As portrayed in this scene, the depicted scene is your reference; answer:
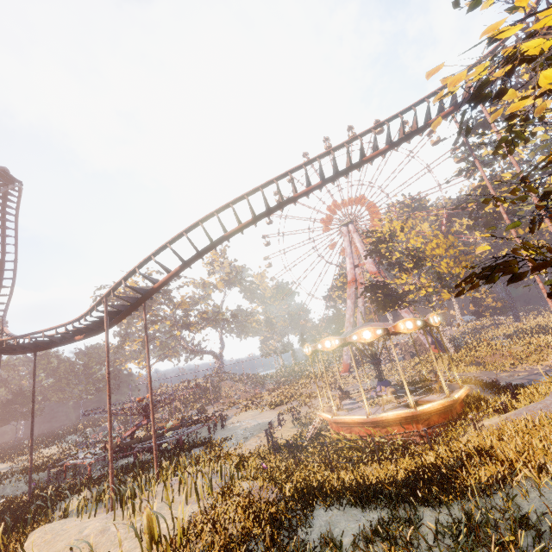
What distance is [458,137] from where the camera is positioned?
35.2 meters

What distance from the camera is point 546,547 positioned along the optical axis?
3.66m

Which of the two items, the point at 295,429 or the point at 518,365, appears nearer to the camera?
the point at 295,429

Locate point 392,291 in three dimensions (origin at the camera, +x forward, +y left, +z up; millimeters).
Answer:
(38438, -16276, -2102)

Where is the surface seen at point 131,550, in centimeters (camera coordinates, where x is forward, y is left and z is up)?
(769, 403, -766)

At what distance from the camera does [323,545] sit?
568 cm

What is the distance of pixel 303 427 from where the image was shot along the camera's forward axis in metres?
18.7

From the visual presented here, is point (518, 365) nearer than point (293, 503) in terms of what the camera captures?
No

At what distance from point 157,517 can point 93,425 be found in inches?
1930

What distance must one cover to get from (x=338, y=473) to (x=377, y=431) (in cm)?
272

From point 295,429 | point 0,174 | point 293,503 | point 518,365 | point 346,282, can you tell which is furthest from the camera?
point 346,282

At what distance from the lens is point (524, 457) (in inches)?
266

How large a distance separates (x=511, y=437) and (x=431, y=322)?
652cm

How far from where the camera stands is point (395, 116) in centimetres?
1555

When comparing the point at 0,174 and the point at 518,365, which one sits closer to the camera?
the point at 0,174

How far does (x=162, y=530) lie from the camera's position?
8.18m

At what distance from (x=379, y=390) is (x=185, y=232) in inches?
536

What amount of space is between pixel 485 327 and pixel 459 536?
235 feet

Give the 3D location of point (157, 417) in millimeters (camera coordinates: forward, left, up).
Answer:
(45875, 19712, -23583)

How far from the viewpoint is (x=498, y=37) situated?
2.48m

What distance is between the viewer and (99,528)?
9.26 meters

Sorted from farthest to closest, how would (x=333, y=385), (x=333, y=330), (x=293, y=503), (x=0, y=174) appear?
(x=333, y=330) → (x=333, y=385) → (x=0, y=174) → (x=293, y=503)

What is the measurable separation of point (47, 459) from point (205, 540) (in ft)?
91.9
